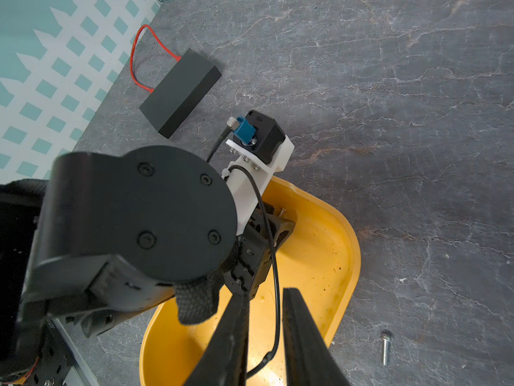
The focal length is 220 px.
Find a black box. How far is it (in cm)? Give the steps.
Pixel: (186, 84)
Edge pixels: (152, 124), (207, 59)
Apparent size = √((207 - 152)² + (124 - 59)²) = 85 px
True size ≈ 15.8 cm
Distance from the camera = focal length × true size / apparent size = 220 × 15.8 / 85 = 40.9 cm
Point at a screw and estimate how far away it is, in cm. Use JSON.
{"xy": [147, 240], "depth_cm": 8.5}
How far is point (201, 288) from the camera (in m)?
0.094
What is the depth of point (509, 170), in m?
0.224
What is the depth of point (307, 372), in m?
0.059
